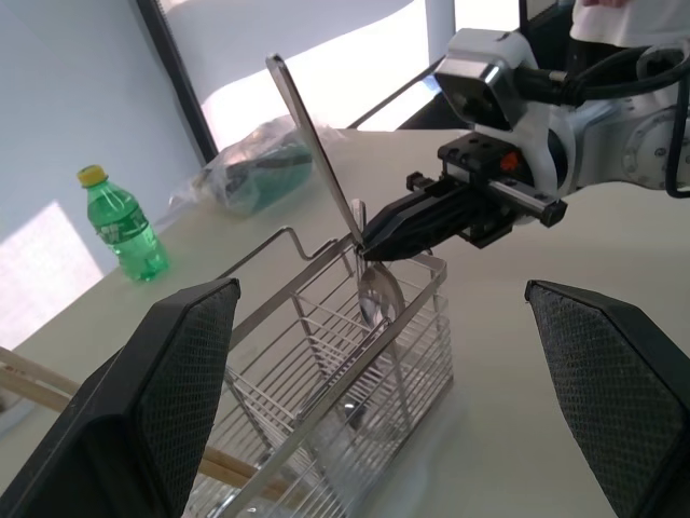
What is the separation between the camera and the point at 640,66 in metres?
0.225

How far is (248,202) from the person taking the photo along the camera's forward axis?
2.029 feet

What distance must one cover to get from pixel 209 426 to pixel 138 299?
1.762ft

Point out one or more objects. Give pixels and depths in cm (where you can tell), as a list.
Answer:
- bowl [376,299]: 27.0 cm
- metal spoon [323,151]

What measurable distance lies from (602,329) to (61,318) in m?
0.641

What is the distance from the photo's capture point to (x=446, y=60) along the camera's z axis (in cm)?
21.3

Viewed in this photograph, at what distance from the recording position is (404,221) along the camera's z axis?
0.766 feet

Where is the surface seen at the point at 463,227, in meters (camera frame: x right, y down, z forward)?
(0.069, -0.021, 0.246)

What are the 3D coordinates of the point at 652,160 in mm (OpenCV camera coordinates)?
(191, -64, 258)

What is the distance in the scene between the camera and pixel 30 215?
690mm

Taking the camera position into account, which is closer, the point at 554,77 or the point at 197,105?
the point at 554,77

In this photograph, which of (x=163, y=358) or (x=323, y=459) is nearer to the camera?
(x=163, y=358)

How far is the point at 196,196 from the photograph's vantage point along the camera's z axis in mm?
655

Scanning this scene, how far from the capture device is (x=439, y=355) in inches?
12.83

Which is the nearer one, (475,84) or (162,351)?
(162,351)

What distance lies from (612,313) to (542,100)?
0.158m

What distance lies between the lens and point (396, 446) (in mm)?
302

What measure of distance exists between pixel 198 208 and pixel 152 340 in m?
0.677
